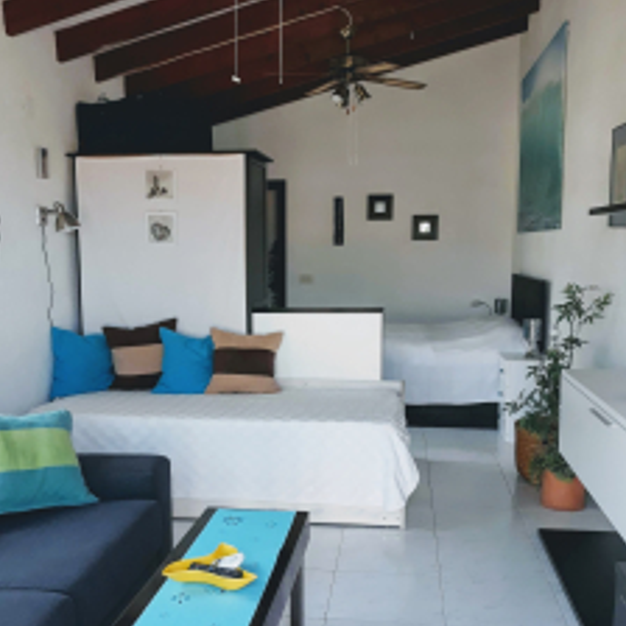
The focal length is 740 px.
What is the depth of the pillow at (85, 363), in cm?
443.9
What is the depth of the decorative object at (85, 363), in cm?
443.9
